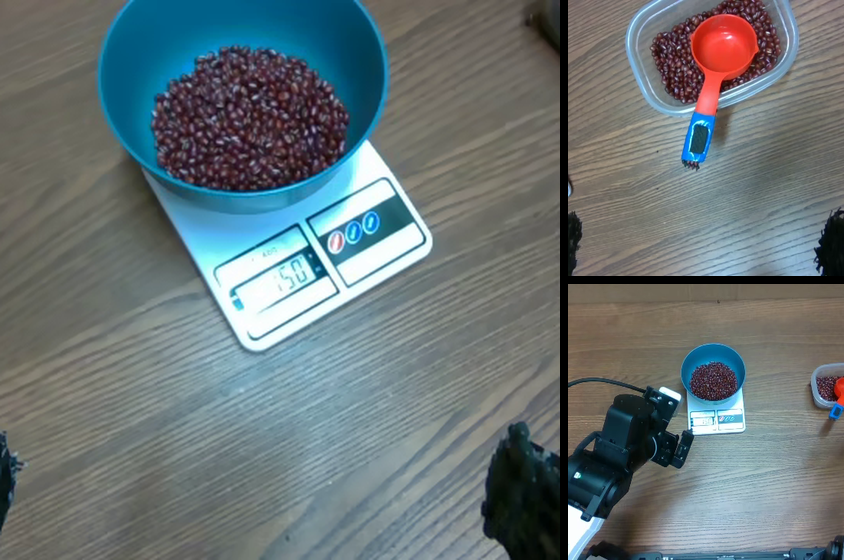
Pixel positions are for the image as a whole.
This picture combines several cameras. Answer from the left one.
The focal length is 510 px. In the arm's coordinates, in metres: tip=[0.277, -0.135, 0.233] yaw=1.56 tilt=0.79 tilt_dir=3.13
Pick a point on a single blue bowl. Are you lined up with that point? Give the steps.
Single blue bowl: at (125, 78)
Going straight down, the gripper lands at: (254, 456)
Offset right in the image ≈ -0.083 m
Offset up in the image ≈ 0.221 m
Image right, in the arm's axes = (cos(yaw), sin(yaw)) = (cos(1.56), sin(1.56)) = (0.011, 1.000)
Image up, in the arm's axes = (-sin(yaw), cos(yaw)) = (-1.000, 0.011)
Move = offset right × image right + offset up × image up = -0.083 × (0.011, 1.000) + 0.221 × (-1.000, 0.011) = (-0.222, -0.081) m
Goal = tip + move = (0.277, -0.135) + (-0.222, -0.081) = (0.055, -0.216) m
Length of the move = √((-0.222)² + (-0.081)²) = 0.236 m
Lined up (within 0.02 m)? 0.236 ≥ 0.02, so no
